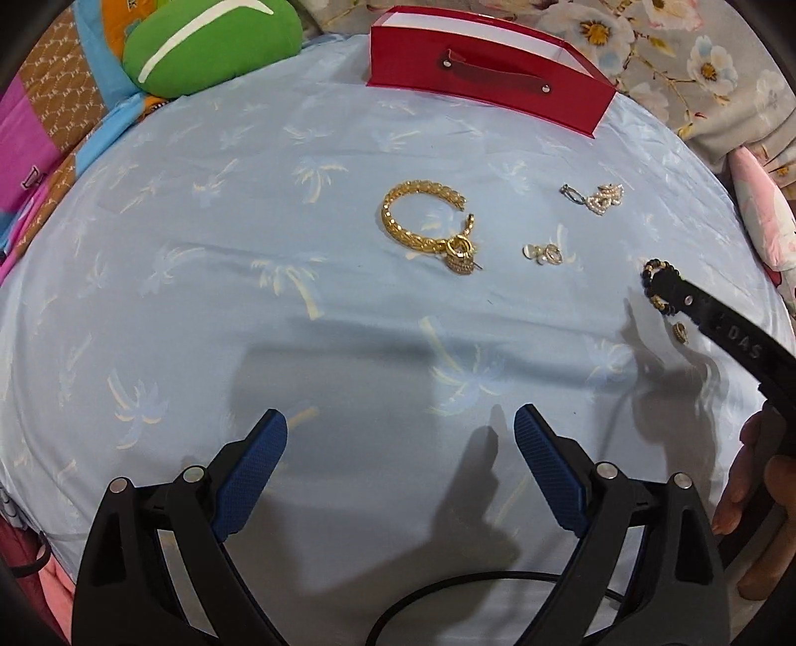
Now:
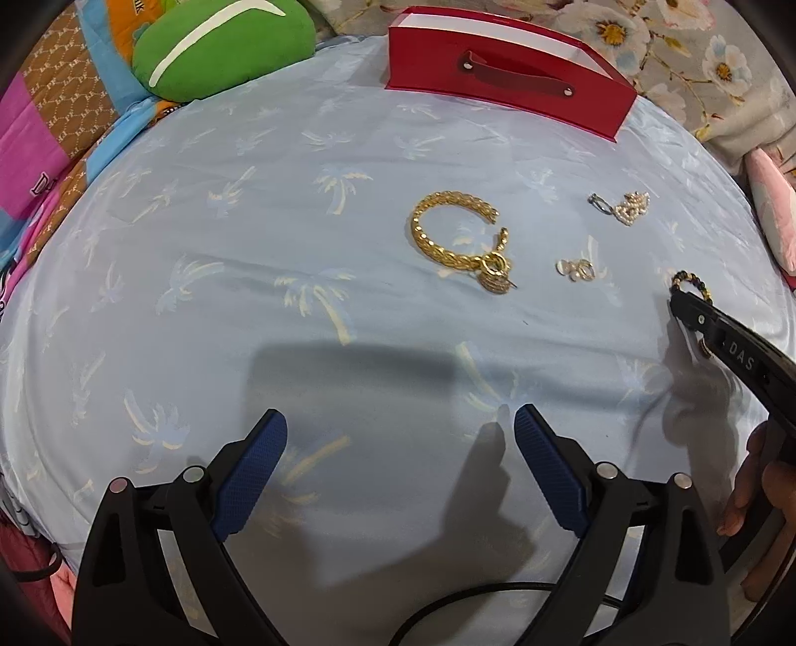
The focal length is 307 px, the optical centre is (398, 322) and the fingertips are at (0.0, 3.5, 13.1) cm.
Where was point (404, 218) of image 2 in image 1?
[375, 206]
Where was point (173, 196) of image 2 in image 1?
[159, 187]
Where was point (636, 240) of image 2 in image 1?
[607, 228]
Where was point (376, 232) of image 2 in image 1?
[348, 218]
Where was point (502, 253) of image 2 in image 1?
[468, 237]
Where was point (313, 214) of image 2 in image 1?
[290, 203]
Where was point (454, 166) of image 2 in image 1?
[428, 158]
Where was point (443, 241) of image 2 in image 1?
[411, 226]
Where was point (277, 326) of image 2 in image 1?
[253, 305]
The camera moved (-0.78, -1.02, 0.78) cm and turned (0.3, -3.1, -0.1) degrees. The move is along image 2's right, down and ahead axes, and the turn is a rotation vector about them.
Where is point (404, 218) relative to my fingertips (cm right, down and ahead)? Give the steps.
Match in image 1: (375, 206)
Lens distortion: too large to triangulate
Depth by eye: about 17.8 cm
Right of the camera: about 0.4 cm
Down from the camera: about -6.3 cm
Offset = (right, down, depth) - fingertips = (0.4, -6.3, 17.8) - (0.0, 3.5, 13.1) = (0.4, -9.8, 4.7) cm
Between the fingers? no
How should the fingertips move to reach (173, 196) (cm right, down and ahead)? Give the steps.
Match in image 1: (159, 187)
Lens distortion: too large to triangulate
Depth by eye: about 19.6 cm
Right of the camera: about -19.5 cm
Down from the camera: about -11.0 cm
Offset = (right, down, depth) - fingertips = (-19.5, -11.0, 19.6) - (0.0, 3.5, 13.1) = (-19.5, -14.5, 6.5) cm
Between the fingers? no
